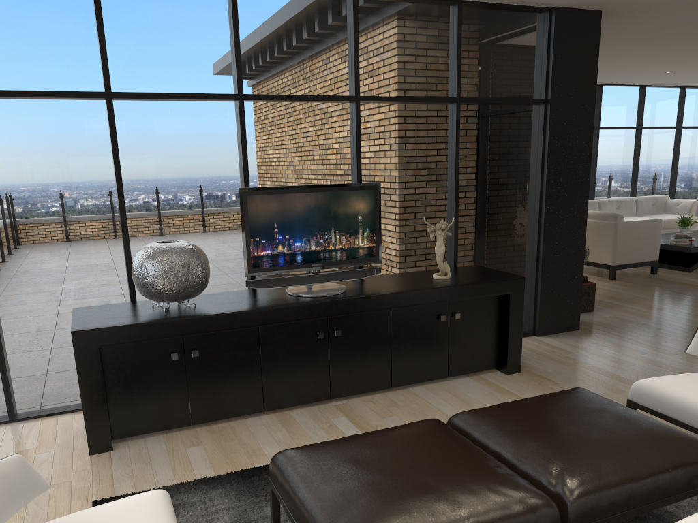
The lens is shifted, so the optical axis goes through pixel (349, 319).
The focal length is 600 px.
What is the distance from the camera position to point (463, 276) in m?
4.45

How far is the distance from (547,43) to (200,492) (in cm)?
432

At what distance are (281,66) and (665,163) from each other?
9443 mm

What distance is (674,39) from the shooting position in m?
6.33

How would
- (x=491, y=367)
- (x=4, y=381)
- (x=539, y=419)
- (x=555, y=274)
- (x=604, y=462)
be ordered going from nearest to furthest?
(x=604, y=462) → (x=539, y=419) → (x=4, y=381) → (x=491, y=367) → (x=555, y=274)

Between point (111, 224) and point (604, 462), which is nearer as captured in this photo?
point (604, 462)

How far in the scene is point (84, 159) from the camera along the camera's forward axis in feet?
12.5

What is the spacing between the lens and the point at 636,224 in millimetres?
7786

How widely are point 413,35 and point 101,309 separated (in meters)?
2.97

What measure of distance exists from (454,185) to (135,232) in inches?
97.0

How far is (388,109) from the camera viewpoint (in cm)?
453

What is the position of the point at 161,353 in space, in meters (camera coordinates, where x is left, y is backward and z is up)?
(1.11, -3.56, -0.21)

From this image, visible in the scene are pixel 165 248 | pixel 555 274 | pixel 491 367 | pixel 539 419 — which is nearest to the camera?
pixel 539 419

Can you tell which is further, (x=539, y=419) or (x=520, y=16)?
(x=520, y=16)

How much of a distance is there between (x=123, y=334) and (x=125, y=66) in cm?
173

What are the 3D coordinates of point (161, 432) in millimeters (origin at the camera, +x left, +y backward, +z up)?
(1156, -3718, -703)

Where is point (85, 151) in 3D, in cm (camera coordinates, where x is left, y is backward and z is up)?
(166, -379, 106)

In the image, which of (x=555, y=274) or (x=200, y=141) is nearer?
(x=200, y=141)

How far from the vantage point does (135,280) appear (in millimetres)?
3577

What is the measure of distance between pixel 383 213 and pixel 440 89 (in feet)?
3.44

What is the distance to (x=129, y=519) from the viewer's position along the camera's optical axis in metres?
2.00

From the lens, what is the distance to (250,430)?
12.2 feet

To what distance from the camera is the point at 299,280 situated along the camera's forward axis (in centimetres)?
403
